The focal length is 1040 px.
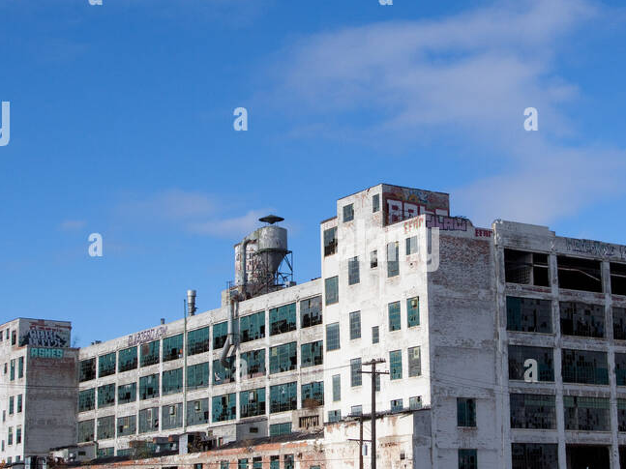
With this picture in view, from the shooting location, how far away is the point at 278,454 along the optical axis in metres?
68.6

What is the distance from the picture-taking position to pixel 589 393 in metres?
66.9

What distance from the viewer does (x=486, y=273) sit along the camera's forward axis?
65.5 m

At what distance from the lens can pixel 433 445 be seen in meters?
60.5

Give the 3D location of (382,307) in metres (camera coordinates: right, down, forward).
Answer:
(4.45, 4.69, 66.32)

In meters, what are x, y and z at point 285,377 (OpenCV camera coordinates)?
(-1.95, 10.38, 75.57)

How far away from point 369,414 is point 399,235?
37.1ft

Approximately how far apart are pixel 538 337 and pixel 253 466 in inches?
839

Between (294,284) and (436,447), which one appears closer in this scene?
(436,447)

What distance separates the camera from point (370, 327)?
67.2 metres

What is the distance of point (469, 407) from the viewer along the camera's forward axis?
2467 inches

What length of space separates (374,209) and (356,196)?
2.15 meters

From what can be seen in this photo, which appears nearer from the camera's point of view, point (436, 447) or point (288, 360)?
point (436, 447)

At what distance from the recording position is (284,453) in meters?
68.1

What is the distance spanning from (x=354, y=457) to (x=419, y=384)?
5.92m

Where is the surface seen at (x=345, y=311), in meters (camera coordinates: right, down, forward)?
(2.20, 5.15, 69.34)

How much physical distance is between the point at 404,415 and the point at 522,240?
48.2 ft

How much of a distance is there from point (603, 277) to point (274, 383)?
25.1 metres

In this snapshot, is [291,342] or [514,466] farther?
[291,342]

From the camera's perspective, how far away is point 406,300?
64.4 meters

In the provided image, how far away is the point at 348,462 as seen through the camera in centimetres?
6281
